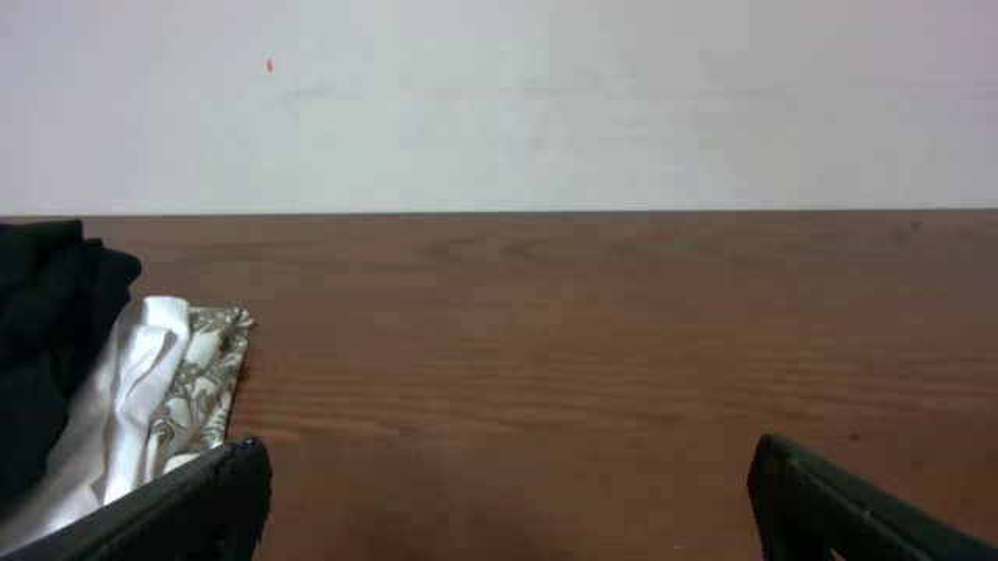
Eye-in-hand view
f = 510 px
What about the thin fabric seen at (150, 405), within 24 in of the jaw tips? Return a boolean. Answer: True
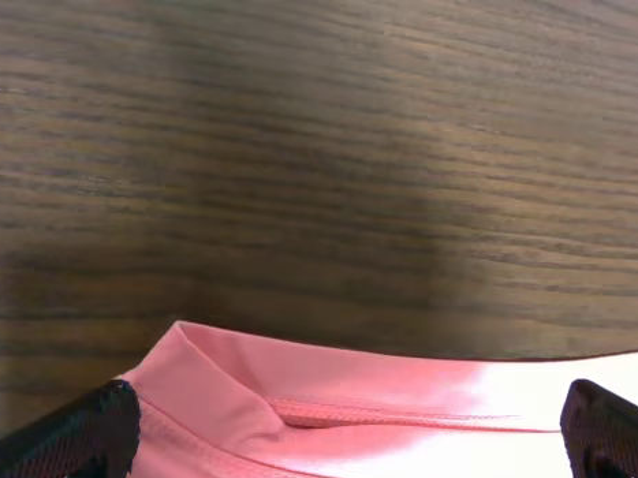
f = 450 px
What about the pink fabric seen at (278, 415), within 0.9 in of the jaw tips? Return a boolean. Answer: False
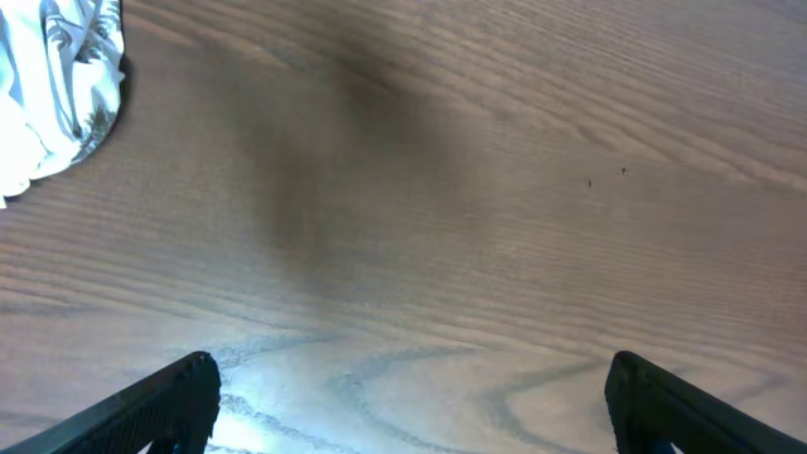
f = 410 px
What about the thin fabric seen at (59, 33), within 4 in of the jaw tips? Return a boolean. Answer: False
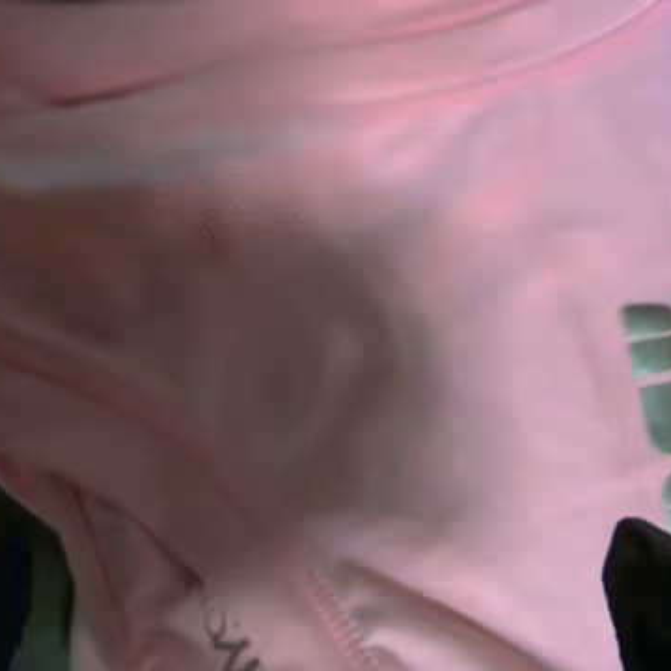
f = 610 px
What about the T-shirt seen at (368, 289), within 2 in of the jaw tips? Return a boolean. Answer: False
